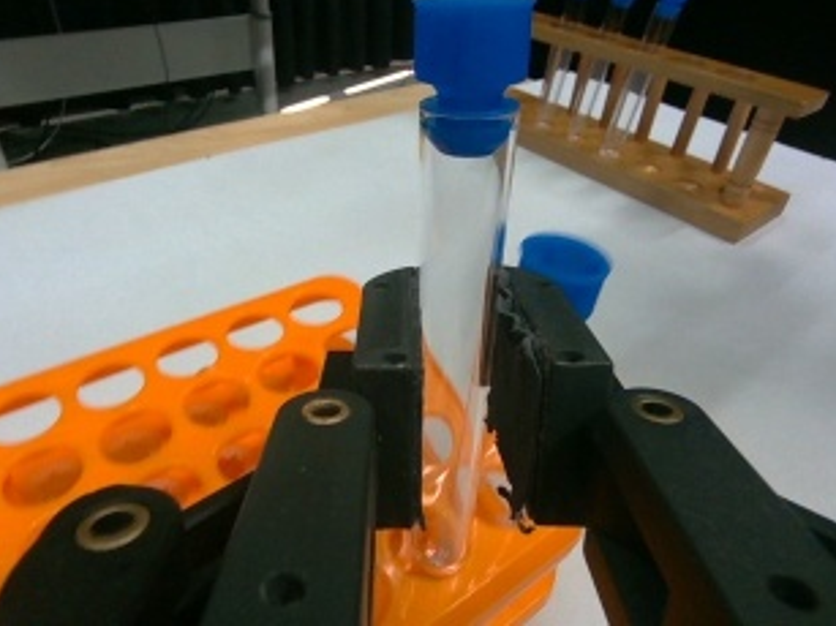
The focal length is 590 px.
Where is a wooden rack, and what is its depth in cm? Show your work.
Pixel: (706, 191)
Edge pixels: (641, 200), (681, 53)
Size in the image = sqrt((681 - 641)^2 + (200 - 53)^2) = 152 px
Actual size ≈ 9.0 cm
Distance from the camera = focal length * actual size / size in the image = 590 * 9.0 / 152 = 34.9 cm
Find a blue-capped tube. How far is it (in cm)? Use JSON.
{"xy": [475, 28], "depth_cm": 6.3}
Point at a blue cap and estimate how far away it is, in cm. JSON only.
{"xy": [671, 6], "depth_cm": 35.2}
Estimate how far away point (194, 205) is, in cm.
35.1
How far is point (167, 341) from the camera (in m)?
0.184
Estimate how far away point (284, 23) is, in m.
2.203
